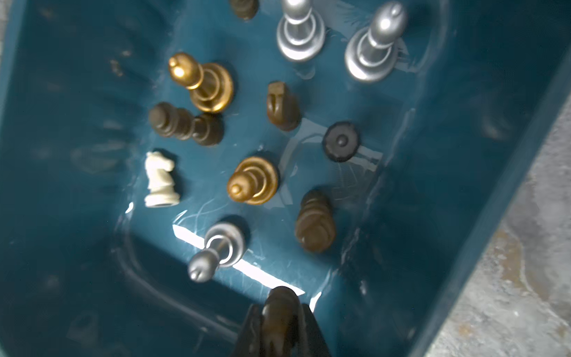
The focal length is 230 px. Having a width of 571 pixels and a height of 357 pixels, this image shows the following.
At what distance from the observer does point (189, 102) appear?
13.7 cm

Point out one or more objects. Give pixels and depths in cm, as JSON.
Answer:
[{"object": "glossy teal storage box", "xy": [67, 72], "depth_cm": 9.4}]

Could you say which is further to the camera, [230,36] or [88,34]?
[230,36]

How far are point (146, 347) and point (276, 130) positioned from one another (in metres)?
0.13

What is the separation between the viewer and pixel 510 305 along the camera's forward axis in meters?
0.13

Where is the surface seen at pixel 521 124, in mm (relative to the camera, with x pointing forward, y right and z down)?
(66, 65, -14)

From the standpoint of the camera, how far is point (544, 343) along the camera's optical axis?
0.13 m

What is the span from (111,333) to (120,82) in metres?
0.12

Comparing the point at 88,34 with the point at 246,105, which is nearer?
the point at 88,34

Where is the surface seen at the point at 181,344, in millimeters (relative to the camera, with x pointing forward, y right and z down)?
(127, -58, 87)

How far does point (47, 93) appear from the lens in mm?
91

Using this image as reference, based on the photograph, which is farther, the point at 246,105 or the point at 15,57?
the point at 246,105

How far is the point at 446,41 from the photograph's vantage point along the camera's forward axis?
11.8cm

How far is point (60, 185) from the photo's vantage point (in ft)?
0.35

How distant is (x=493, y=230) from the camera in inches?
2.59

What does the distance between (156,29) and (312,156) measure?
104 millimetres

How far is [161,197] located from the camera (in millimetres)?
133

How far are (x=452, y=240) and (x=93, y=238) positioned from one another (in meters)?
0.17
